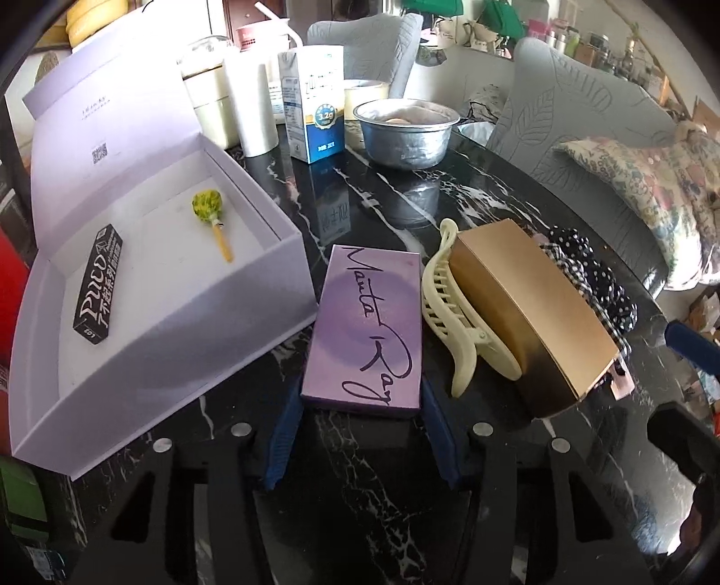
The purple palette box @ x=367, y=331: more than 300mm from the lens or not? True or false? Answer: false
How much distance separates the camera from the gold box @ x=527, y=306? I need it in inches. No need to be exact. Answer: ~4in
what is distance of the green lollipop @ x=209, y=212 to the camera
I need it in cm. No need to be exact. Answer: ~18cm
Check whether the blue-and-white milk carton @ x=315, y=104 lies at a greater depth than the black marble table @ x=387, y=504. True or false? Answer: true
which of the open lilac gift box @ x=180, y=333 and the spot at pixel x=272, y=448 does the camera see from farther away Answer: the open lilac gift box @ x=180, y=333
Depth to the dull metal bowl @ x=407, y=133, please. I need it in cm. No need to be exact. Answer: ~19cm
